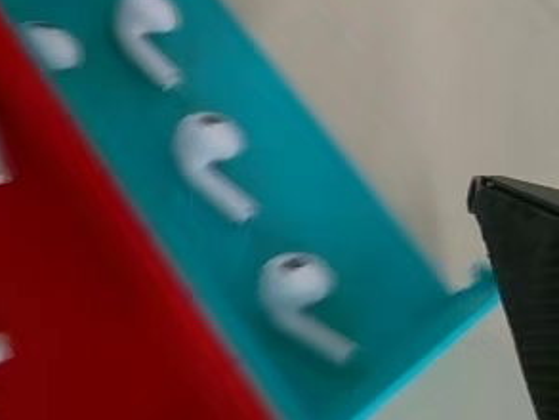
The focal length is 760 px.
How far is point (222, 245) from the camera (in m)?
0.22
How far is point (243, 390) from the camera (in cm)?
18.0
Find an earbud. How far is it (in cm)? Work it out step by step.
Position in the image: (207, 140)
Endpoints: (203, 113), (223, 214)
Size in the image = sqrt((223 - 203)^2 + (214 - 113)^2) = 103 px
Actual size ≈ 3.1 cm
Depth = focal length * actual size / size in the image = 760 * 3.1 / 103 = 22.9 cm
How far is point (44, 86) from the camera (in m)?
0.20
